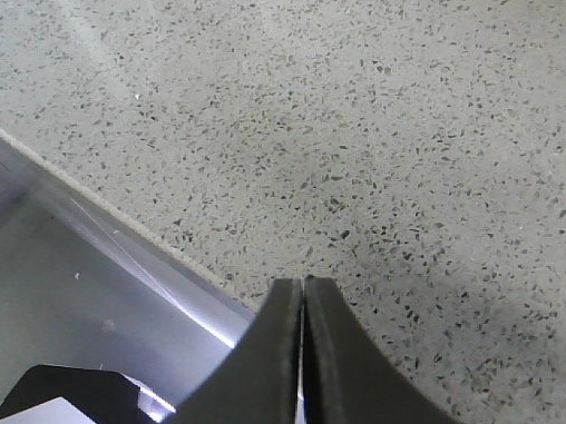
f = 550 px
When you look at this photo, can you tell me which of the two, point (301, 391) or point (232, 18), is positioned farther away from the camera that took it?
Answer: Point (232, 18) is more distant.
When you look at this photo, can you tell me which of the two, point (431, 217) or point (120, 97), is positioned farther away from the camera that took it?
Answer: Point (120, 97) is more distant.
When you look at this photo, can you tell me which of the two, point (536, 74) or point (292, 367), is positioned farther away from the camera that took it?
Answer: Point (536, 74) is more distant.
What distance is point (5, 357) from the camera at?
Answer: Maybe 39.2 inches.
